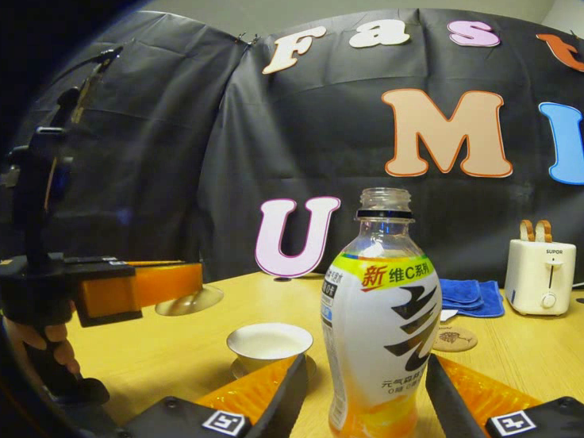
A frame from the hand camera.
Range to the spot at (528, 143)? Reply in plain English.
Answer: 41.4 cm, roughly.
Range to the spot at (354, 264)? Reply in plain English.
Answer: 9.7 cm, roughly.
Range to the spot at (283, 428)? Reply in plain English.
Answer: 7.4 cm, roughly.
